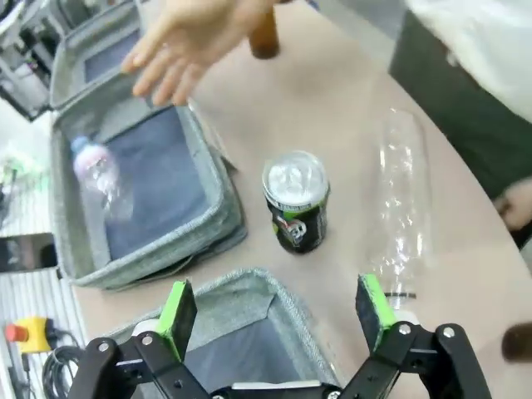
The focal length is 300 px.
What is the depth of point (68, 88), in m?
0.53
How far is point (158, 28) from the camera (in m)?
0.23
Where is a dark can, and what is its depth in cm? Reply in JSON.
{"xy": [296, 186], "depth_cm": 25.0}
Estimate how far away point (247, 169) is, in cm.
41.1
